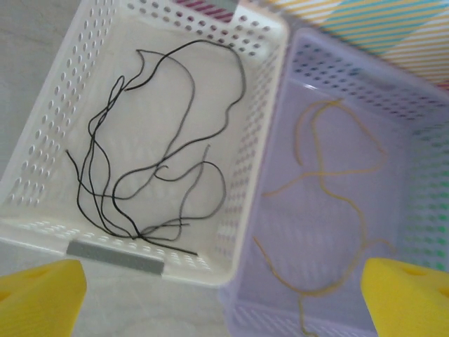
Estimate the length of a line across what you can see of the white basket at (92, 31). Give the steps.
Actual span ≈ 21.0 cm
Edges: (35, 101), (263, 153)
Span in the image = √((263 - 35)² + (153 - 101)²) = 234 px
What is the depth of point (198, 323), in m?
0.31
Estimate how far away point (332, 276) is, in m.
0.36
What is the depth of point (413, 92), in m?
0.36
